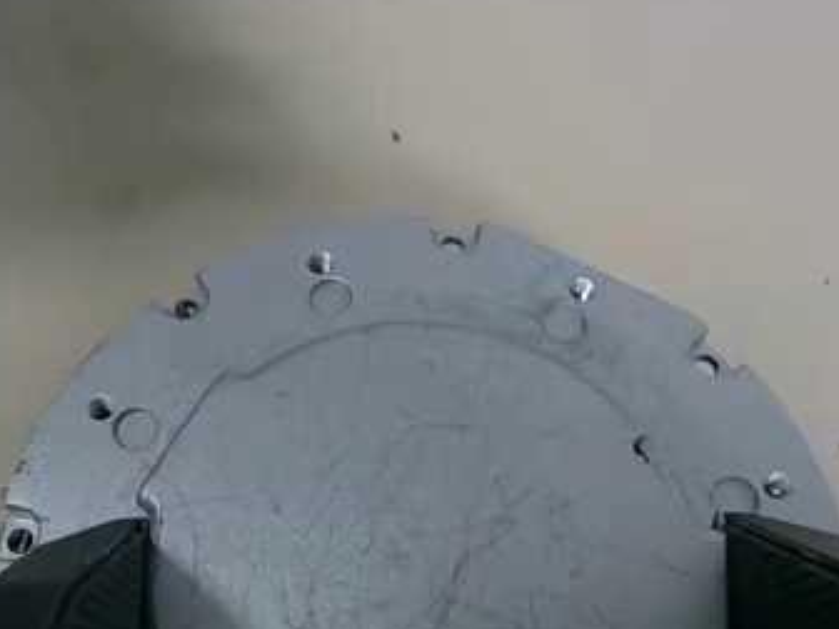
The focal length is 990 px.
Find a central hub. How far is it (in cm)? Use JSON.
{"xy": [438, 595], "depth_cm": 9.3}
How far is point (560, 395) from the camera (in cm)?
10.1
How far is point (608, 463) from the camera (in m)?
0.098
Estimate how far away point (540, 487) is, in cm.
9.7
